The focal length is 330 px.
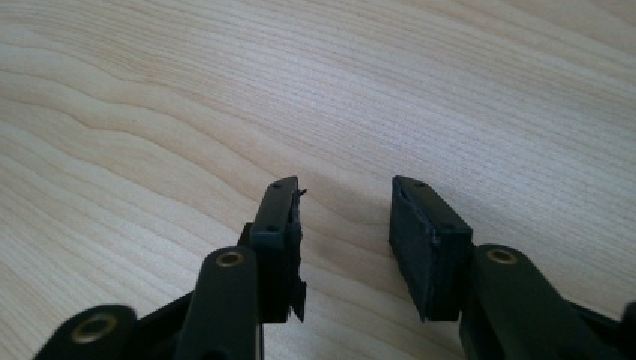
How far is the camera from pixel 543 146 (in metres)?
0.110

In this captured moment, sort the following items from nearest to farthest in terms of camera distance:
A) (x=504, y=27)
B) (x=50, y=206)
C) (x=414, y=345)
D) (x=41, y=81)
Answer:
1. (x=414, y=345)
2. (x=504, y=27)
3. (x=50, y=206)
4. (x=41, y=81)

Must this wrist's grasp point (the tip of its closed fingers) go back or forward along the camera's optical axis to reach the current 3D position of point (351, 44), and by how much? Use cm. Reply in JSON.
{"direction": "forward", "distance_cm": 2.3}

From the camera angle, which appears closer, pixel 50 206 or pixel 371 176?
pixel 371 176

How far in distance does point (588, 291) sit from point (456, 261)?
0.208ft

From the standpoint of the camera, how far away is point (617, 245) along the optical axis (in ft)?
0.325

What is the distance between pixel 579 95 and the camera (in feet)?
0.367

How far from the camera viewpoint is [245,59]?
144 millimetres

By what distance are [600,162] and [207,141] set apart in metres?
0.143

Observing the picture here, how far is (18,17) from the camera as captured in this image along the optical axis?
0.604 feet

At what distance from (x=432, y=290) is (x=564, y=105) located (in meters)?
0.089

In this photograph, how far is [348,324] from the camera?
0.108 m

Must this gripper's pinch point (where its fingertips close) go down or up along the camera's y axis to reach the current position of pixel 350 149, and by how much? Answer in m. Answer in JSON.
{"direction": "up", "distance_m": 0.018}

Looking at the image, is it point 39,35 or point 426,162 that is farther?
point 39,35

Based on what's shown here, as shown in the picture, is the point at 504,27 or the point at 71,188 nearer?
the point at 504,27

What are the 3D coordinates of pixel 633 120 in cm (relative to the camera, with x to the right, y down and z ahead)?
(10.4, -1.9, 10.7)

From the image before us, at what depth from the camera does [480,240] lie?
107 mm

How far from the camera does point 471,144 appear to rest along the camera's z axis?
115mm

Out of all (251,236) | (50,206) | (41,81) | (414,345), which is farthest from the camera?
(41,81)

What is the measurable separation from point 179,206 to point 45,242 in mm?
65

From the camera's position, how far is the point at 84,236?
0.451 ft

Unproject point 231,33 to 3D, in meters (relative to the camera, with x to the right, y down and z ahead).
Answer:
(-0.039, -0.067, 0.149)

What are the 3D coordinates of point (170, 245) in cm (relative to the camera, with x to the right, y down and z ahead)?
(-5.8, 2.6, 12.8)

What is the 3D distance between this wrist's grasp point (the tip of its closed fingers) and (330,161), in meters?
0.018

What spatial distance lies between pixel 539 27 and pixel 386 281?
109mm

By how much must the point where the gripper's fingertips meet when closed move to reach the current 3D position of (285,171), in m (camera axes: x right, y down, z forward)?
(-0.021, -0.010, 0.014)

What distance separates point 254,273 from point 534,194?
0.096 metres
